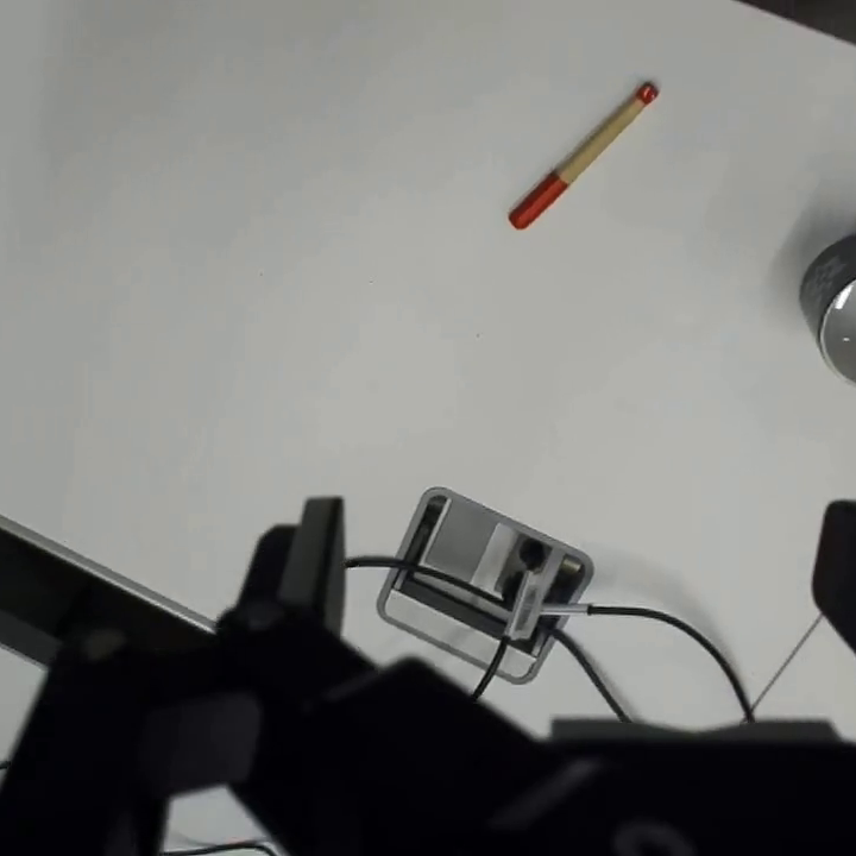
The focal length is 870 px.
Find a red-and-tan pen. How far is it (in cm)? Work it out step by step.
Location: (555, 182)
Edge pixels: (513, 225), (653, 86)
Apparent size = sqrt((653 - 513)**2 + (225 - 86)**2) = 197 px
True size ~ 13.6 cm
Depth = focal length * true size / apparent size = 870 * 13.6 / 197 = 60.1 cm
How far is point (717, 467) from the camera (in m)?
0.706
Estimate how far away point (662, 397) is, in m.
0.696
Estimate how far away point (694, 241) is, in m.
0.644
